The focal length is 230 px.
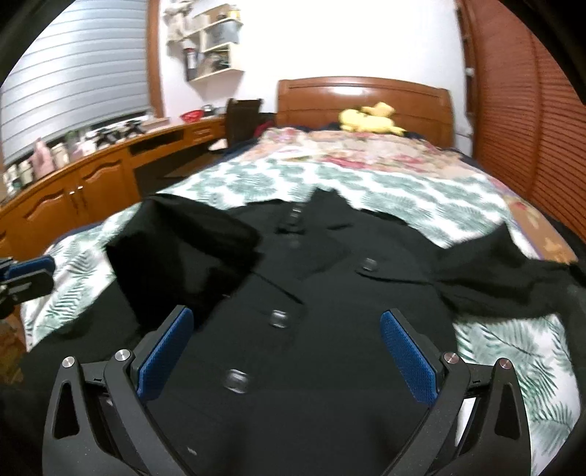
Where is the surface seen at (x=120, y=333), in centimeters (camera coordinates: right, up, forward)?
(-20.6, -11.2, 20.6)

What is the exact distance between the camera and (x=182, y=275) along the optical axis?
0.751ft

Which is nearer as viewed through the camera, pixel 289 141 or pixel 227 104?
pixel 227 104

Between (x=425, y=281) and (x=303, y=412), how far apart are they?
219 millimetres

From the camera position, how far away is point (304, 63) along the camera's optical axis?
4.800ft

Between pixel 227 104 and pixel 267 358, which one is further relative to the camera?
pixel 227 104

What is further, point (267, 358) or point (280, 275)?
point (280, 275)

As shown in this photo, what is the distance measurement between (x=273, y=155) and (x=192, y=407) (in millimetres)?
1153

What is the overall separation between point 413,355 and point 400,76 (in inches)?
79.04

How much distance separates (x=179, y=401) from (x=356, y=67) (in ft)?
6.829

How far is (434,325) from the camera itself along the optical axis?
8.06 inches

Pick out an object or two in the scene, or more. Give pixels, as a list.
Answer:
- wooden desk (92,176)

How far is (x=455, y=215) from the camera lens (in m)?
0.438

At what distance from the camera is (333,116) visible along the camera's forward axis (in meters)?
1.532

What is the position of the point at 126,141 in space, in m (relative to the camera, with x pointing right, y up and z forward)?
(-0.922, 0.587, 0.953)

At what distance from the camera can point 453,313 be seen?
217 mm

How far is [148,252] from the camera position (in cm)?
18.9

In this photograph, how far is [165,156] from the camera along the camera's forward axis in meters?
1.351
